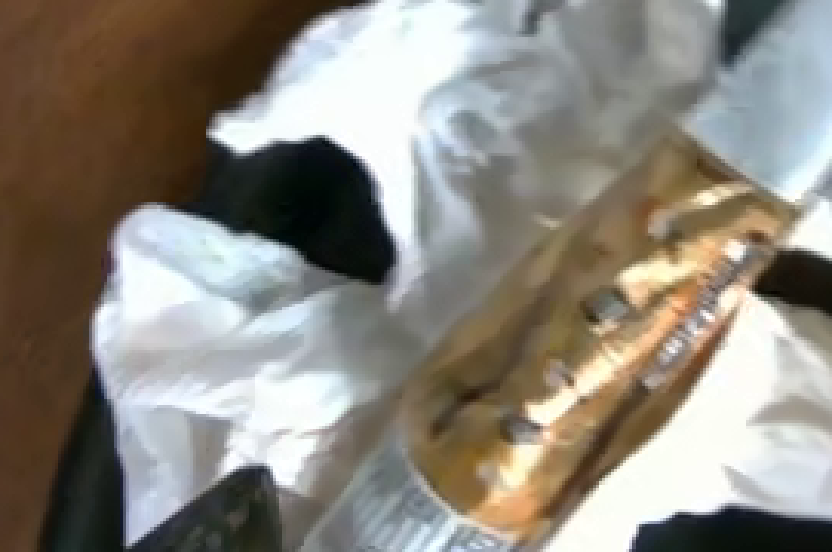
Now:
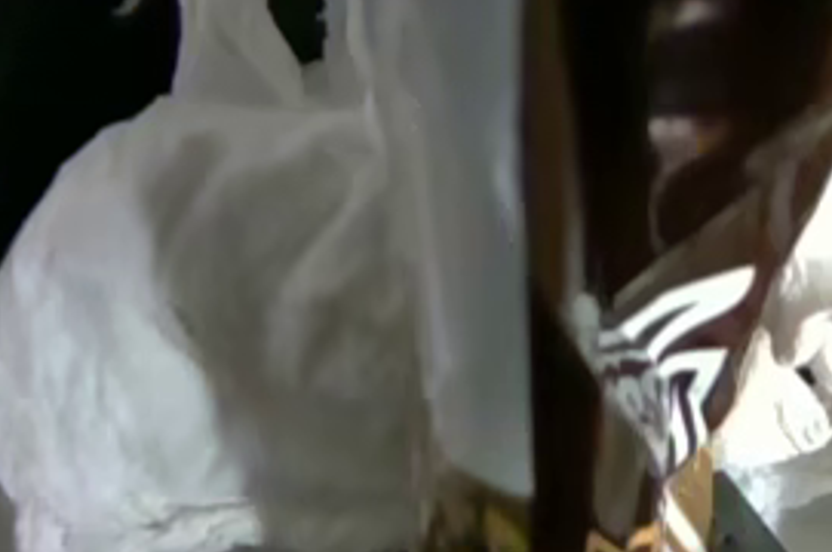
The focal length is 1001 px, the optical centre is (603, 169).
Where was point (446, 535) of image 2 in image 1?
on the gripper
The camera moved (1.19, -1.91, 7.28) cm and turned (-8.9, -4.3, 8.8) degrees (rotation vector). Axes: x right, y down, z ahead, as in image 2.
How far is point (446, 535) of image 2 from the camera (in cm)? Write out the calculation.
Same point in image 1: it moves with the camera, so can't triangulate
Depth ≈ 7.3 cm
